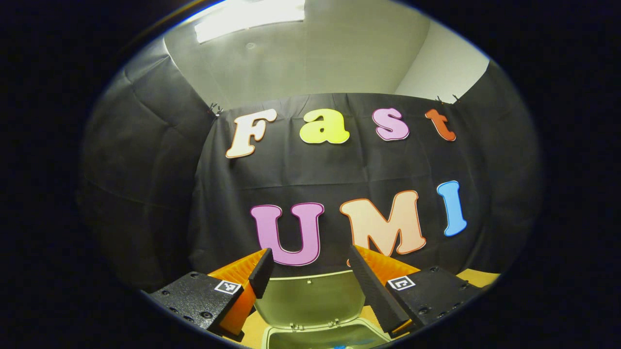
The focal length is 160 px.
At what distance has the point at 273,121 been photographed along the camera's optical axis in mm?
716

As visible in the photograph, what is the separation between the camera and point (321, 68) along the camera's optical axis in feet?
4.97

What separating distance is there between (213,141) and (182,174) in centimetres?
28.0

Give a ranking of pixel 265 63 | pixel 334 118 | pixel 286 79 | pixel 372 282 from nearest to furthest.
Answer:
pixel 372 282
pixel 334 118
pixel 265 63
pixel 286 79

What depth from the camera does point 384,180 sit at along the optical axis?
562 millimetres

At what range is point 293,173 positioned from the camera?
23.69 inches

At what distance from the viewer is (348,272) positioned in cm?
45.3

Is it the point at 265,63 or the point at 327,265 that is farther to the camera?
the point at 265,63

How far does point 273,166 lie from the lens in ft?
2.03

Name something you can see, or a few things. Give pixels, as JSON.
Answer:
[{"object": "table", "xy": [480, 277]}, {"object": "raised lid", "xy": [310, 303]}]

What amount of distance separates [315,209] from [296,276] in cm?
31.9

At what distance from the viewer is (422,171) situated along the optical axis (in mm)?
551

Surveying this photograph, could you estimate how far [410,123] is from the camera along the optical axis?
0.65 metres

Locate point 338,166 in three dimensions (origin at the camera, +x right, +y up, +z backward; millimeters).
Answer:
(113, 51, -601)

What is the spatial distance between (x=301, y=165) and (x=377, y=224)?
1.273 ft

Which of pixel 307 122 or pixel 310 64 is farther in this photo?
pixel 310 64

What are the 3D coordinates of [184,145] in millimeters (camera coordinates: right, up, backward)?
(-591, 172, -534)

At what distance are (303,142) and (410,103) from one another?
0.72m
